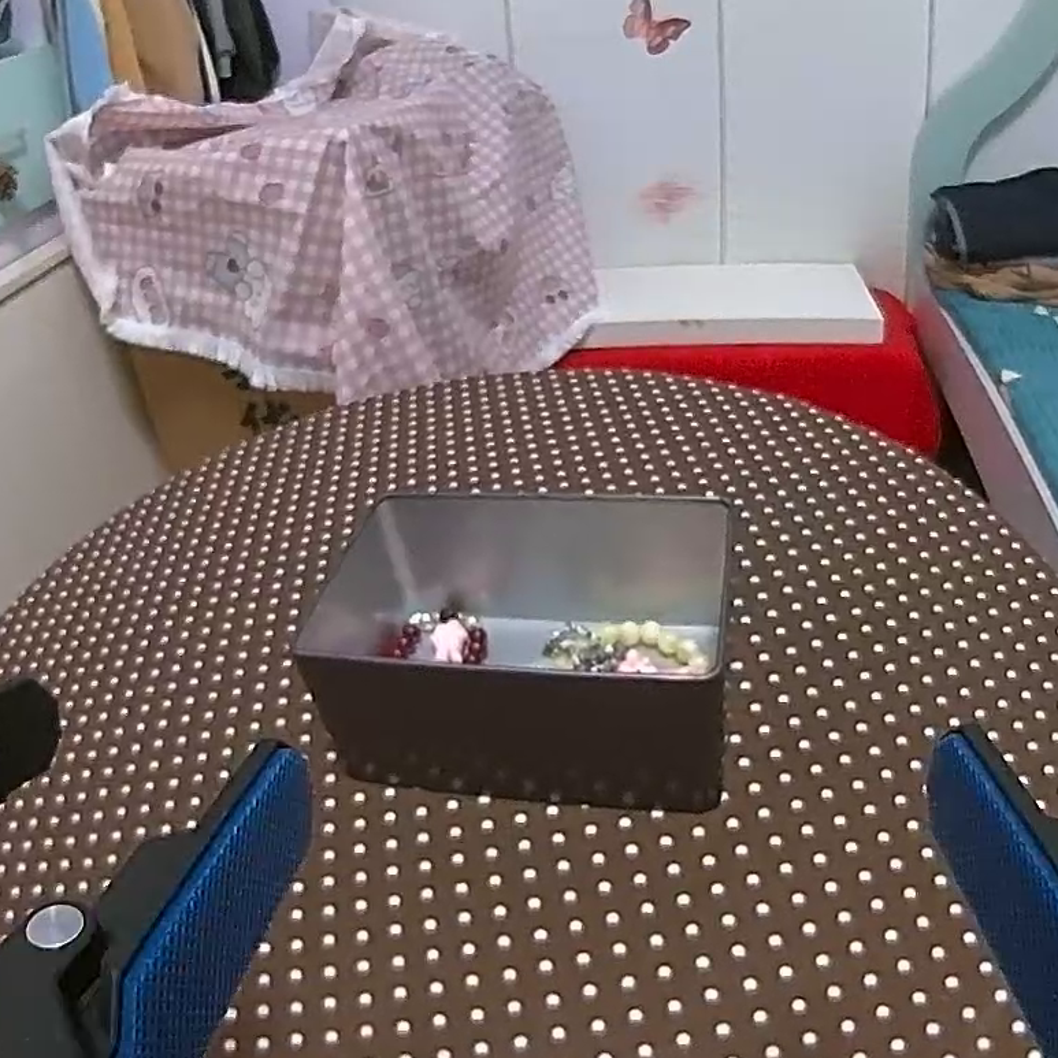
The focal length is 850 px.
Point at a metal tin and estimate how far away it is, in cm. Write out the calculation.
Pixel: (530, 564)
Endpoints: (504, 795), (518, 494)
Apparent size = √((518 - 504)² + (795 - 494)²) = 301 px
Actual size ≈ 11.6 cm
Distance = focal length × actual size / apparent size = 850 × 11.6 / 301 = 32.8 cm
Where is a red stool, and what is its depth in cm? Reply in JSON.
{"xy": [880, 385], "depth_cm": 140.1}
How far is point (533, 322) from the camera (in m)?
1.38
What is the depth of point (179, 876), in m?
0.08
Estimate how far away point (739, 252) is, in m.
1.65
